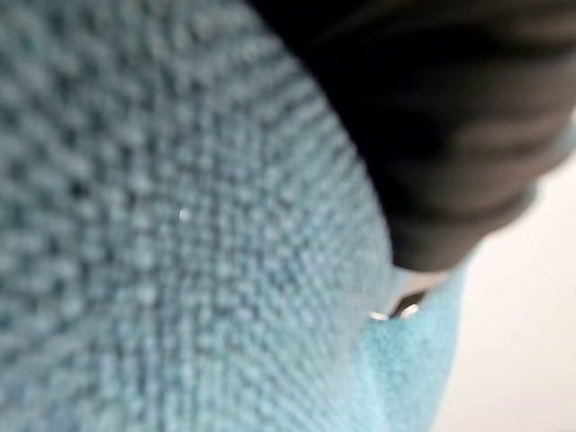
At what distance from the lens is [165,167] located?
0.136ft

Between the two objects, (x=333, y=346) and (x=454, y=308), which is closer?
(x=333, y=346)

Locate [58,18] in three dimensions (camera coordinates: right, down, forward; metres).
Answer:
(-0.029, -0.026, 0.034)

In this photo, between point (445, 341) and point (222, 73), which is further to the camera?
point (445, 341)

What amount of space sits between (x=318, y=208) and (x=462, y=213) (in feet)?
0.110

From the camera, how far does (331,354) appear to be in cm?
6.0

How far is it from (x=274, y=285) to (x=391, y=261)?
36mm

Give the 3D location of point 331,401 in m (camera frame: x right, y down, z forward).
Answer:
(0.008, 0.038, 0.063)

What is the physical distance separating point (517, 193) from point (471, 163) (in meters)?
0.016

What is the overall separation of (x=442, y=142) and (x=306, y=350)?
0.047 m

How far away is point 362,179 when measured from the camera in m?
0.059

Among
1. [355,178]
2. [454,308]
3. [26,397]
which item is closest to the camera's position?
[26,397]

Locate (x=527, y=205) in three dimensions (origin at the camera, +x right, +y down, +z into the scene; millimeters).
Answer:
(53, -6, 64)

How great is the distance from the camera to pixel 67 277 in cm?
3.6

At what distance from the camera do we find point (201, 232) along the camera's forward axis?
44 millimetres

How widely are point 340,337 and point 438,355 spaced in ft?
0.192

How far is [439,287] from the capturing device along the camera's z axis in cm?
8.9

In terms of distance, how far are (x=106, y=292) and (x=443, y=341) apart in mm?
103

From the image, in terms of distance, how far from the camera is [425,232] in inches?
2.64

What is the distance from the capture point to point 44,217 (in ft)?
0.115

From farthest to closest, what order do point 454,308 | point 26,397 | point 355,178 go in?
point 454,308, point 355,178, point 26,397

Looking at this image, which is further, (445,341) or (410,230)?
(445,341)

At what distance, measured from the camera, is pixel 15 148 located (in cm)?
3.3
